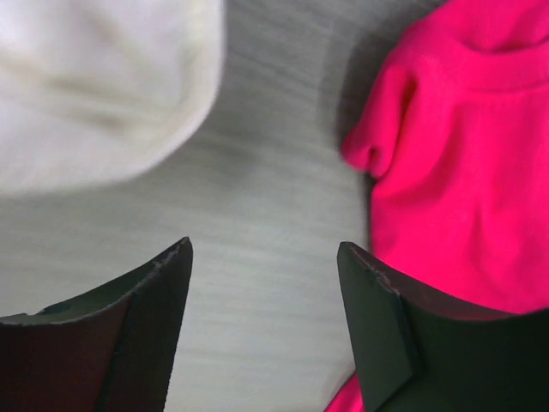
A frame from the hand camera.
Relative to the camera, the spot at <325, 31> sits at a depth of 18.7 cm.
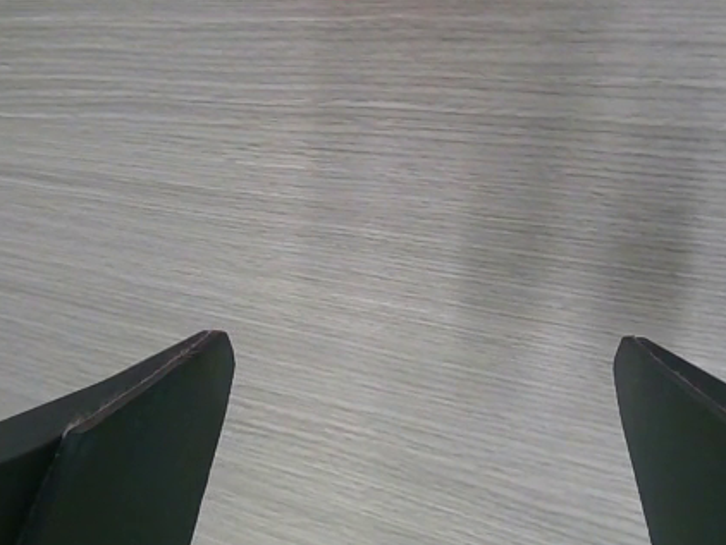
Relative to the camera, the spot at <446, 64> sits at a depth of 26.7 cm.
